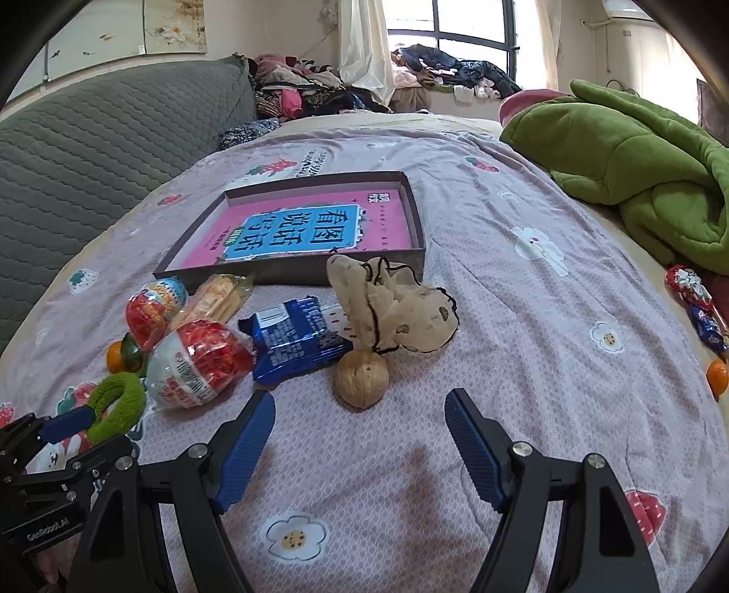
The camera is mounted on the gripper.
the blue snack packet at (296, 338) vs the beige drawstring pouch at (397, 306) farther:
The blue snack packet
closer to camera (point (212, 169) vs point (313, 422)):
Point (313, 422)
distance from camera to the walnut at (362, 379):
6.2 in
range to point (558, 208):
13.6 in
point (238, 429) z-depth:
3.3 in
